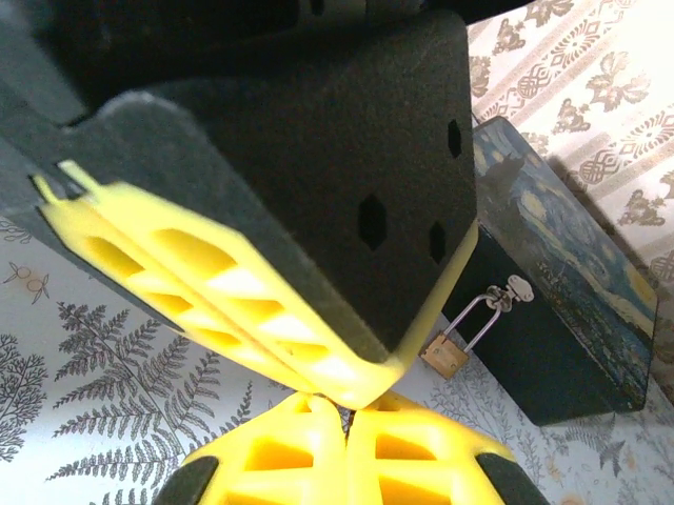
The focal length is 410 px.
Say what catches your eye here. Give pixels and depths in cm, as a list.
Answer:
- dark blue painted box [569,316]: 30.1 cm

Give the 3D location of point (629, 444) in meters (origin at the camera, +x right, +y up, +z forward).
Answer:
(0.289, -0.193, 0.407)

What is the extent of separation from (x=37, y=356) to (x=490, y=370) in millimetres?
323

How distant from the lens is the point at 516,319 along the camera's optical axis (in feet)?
1.031

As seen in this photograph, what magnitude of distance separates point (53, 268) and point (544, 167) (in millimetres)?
423

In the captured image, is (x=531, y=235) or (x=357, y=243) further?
(x=531, y=235)

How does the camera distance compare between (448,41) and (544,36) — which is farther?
(544,36)

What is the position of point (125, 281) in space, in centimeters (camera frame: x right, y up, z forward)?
(-3.2, -0.4, 6.0)

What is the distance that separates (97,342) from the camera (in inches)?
8.47

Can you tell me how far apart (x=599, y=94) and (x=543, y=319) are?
13.74 inches

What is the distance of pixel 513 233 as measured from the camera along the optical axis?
318mm

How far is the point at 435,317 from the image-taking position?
0.198 feet

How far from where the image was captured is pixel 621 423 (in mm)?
417

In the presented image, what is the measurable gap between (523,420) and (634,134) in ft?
1.185

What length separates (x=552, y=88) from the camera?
528mm

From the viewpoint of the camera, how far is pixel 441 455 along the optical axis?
66 millimetres

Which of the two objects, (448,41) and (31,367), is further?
(31,367)

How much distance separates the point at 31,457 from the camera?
18.1 centimetres
